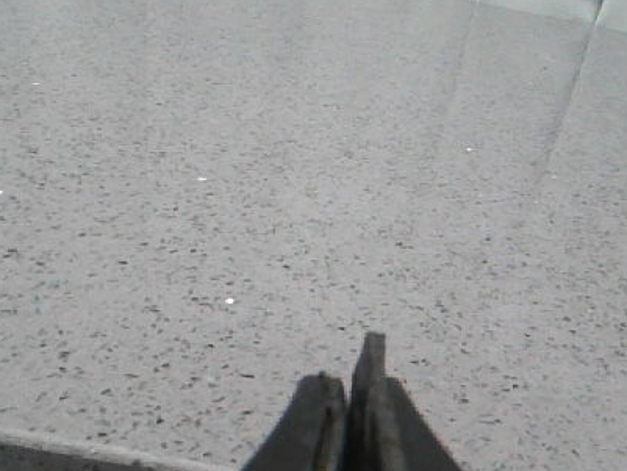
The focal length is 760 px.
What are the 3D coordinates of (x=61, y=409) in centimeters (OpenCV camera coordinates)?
(-6.3, 4.4, 19.6)

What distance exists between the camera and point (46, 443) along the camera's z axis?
18.6cm

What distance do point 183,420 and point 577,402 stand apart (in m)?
0.116

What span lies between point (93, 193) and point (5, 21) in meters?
0.215

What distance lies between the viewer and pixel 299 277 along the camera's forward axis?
264 mm

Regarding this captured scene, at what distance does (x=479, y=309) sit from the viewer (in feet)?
0.866

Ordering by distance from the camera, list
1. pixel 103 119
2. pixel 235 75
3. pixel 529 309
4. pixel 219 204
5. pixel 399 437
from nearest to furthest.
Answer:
pixel 399 437
pixel 529 309
pixel 219 204
pixel 103 119
pixel 235 75

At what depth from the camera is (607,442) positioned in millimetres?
212

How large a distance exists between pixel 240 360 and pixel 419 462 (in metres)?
0.138

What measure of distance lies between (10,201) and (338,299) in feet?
0.403

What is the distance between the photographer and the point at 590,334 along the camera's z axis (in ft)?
0.852

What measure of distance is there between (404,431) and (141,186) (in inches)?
8.93

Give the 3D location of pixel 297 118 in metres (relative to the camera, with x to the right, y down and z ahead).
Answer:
(-0.008, -0.060, 0.396)

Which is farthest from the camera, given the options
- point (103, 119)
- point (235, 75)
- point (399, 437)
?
point (235, 75)

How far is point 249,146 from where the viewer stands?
0.355 metres

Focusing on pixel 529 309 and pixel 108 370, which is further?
pixel 529 309

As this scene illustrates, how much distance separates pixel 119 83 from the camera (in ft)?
1.308

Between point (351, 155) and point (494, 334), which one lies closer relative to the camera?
point (494, 334)

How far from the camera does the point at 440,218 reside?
1.054 feet

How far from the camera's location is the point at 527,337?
0.253 meters

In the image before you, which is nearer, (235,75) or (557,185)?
(557,185)

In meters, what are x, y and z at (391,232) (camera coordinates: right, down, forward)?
(0.031, -0.001, 0.304)

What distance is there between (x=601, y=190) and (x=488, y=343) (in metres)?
0.166
